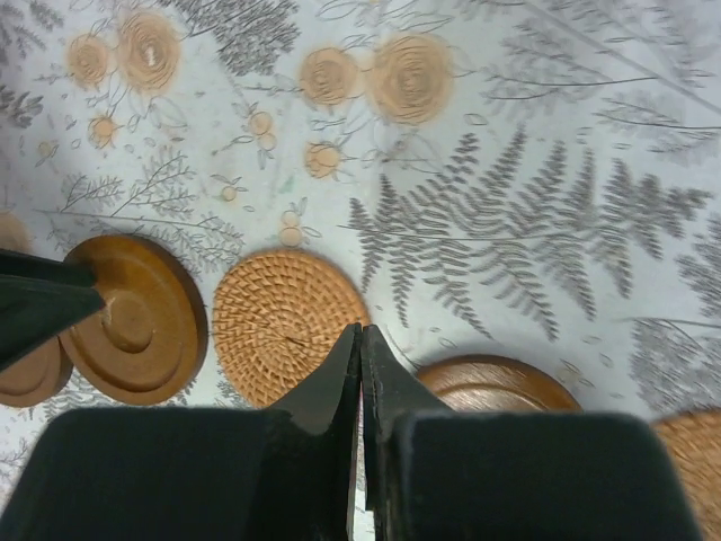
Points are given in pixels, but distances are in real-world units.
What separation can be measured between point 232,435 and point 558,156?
197mm

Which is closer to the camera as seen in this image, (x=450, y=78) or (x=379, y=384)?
(x=379, y=384)

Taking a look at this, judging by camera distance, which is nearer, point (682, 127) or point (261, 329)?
point (682, 127)

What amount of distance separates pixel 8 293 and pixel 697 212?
318 millimetres

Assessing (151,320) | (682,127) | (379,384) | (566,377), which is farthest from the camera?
(151,320)

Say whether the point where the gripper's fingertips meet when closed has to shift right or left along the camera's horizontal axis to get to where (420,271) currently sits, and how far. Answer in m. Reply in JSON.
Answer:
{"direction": "right", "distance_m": 0.029}

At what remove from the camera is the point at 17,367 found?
1.006 ft

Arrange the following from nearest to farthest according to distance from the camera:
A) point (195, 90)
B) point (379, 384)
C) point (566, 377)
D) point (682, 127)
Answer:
1. point (379, 384)
2. point (682, 127)
3. point (566, 377)
4. point (195, 90)

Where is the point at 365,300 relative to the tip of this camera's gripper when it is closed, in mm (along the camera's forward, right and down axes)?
(84, 1, -6)

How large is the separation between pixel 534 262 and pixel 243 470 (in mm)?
196

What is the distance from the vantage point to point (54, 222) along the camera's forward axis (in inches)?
11.07

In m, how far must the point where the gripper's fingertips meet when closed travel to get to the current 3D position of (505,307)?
0.095

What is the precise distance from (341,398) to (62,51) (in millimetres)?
285

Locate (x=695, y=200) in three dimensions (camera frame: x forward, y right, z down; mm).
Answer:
(183, 139, -32)

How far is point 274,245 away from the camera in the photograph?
9.49 inches

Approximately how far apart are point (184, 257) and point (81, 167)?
8.6cm

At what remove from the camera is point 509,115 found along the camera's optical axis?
0.195 meters

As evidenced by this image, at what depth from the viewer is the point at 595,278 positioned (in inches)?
7.87

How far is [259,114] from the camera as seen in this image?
227 mm

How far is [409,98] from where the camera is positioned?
20.6 cm

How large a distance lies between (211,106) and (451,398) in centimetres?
19.7

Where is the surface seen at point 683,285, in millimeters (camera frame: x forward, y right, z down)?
(191, 139, 4)

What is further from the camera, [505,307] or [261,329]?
[261,329]

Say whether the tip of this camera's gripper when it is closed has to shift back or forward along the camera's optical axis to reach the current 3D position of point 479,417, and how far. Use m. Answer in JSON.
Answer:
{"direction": "back", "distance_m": 0.115}

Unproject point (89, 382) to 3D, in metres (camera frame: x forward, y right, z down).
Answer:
(0.302, -0.190, 0.074)

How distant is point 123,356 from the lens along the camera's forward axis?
0.280 m

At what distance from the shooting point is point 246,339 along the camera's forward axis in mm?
253
